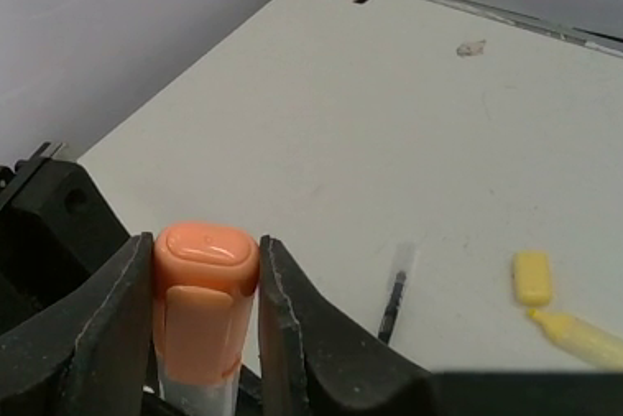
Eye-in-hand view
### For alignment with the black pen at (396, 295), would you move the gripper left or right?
right

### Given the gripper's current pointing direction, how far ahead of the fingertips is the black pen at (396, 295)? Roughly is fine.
170 mm

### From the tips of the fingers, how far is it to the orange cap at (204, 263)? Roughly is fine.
15 mm

